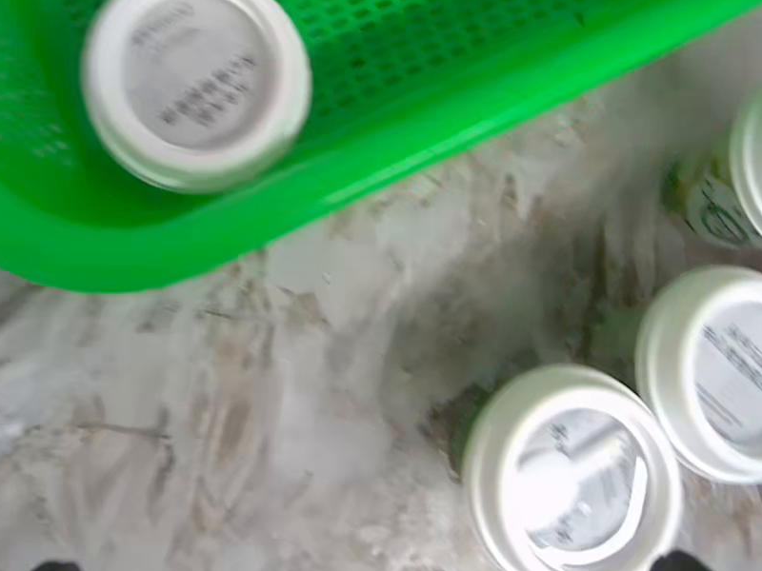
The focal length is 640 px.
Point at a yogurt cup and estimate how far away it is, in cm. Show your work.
Position in the image: (194, 53)
Edges: (95, 20), (294, 139)
Size in the image = sqrt((294 - 95)**2 + (139 - 20)**2) = 232 px
True size ~ 7.1 cm
Depth = focal length * true size / size in the image = 640 * 7.1 / 232 = 19.6 cm
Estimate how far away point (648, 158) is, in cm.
31.4
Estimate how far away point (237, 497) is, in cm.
26.4
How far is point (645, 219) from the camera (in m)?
0.309
